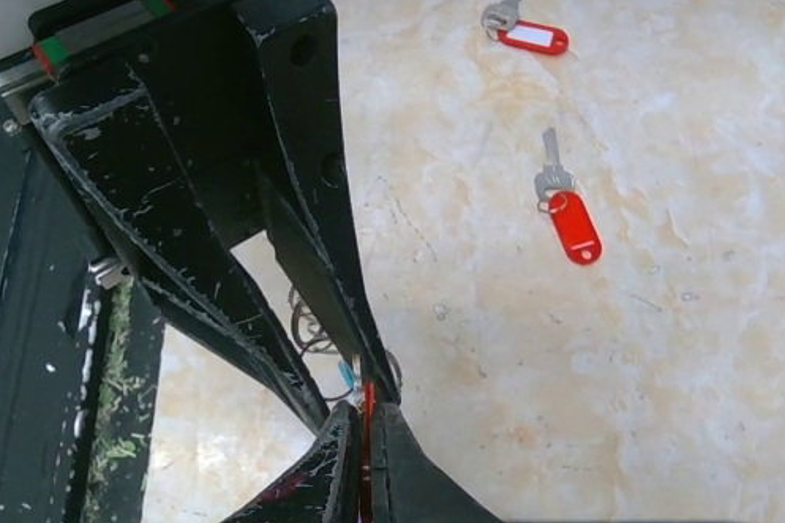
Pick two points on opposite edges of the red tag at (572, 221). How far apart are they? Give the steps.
Physical size ≈ 4.7 cm
Endpoints: (561, 192), (589, 262)
Apparent size = √((589 - 561)² + (262 - 192)²) = 75 px
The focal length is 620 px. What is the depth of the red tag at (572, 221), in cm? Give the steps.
Depth = focal length · physical size / apparent size = 620 · 4.7 / 75 = 38.9 cm
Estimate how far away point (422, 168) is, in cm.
39.2
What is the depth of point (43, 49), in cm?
12.2
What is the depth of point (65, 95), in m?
0.119
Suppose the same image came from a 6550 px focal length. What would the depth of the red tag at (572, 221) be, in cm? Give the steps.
Depth = focal length · physical size / apparent size = 6550 · 4.7 / 75 = 410.5 cm
